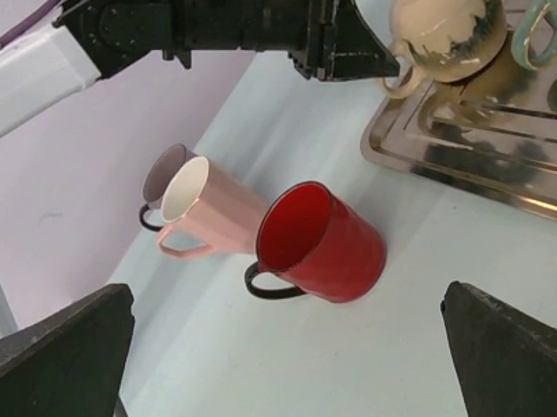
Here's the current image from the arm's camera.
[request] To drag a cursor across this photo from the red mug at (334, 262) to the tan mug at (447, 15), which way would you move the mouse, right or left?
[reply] Right.
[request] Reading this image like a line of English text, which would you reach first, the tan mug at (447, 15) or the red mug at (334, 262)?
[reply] The red mug.
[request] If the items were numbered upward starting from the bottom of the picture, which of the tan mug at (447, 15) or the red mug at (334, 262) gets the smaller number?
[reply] The red mug.
